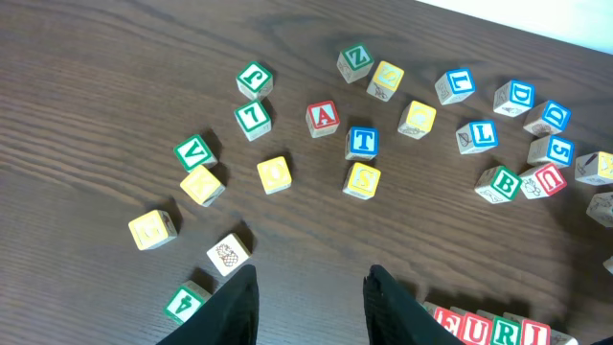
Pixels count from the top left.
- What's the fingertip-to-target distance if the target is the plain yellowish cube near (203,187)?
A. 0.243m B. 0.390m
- A.
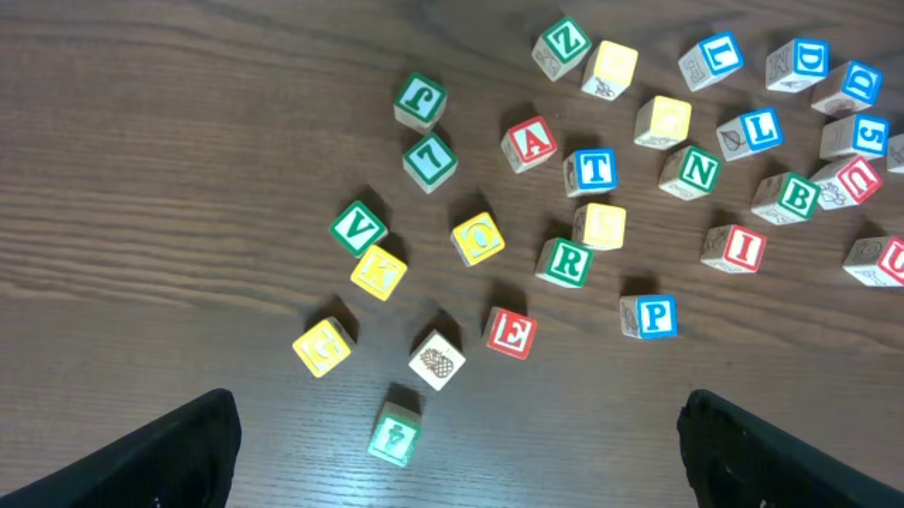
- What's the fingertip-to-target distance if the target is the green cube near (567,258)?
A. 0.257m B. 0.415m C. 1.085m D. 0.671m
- A.
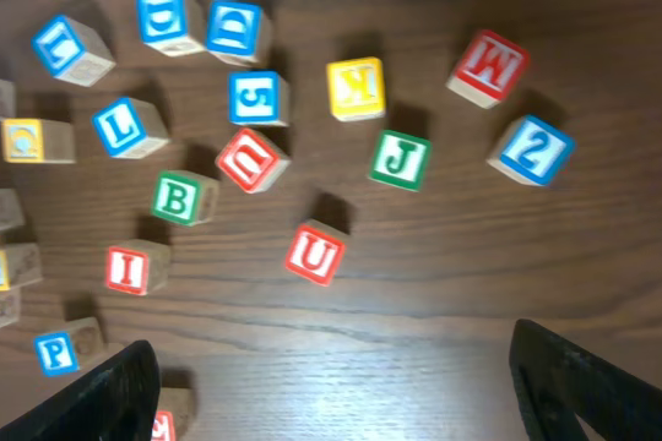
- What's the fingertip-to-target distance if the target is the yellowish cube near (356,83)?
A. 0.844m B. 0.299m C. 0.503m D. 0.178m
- D.
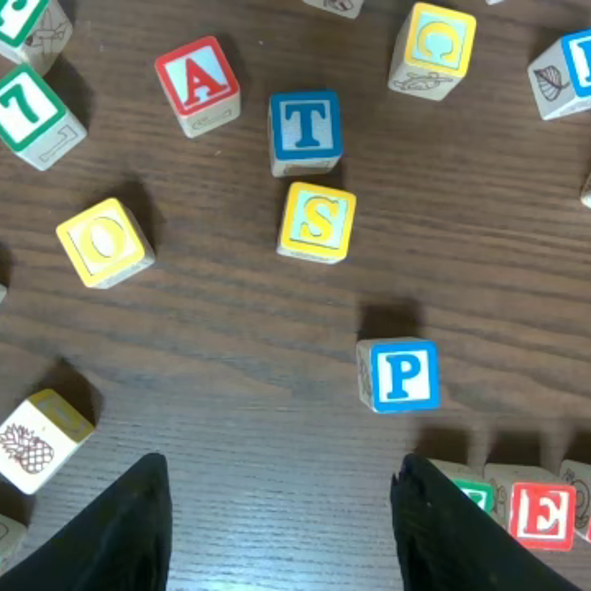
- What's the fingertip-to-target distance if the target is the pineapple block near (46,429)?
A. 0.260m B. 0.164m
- B.
